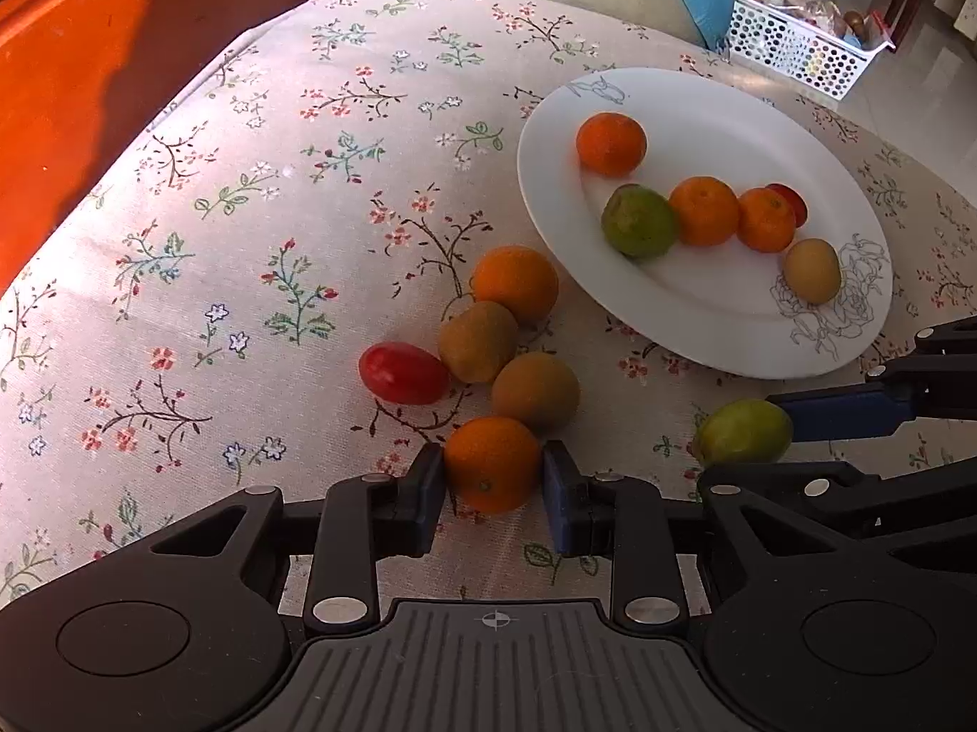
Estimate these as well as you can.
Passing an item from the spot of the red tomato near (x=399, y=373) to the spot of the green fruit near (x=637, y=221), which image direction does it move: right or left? Right.
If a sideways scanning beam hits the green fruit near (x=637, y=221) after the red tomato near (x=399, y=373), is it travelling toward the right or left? Right.
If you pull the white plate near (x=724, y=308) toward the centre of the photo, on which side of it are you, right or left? Left.
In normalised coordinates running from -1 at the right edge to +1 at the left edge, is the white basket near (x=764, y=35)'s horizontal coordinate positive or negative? Negative.
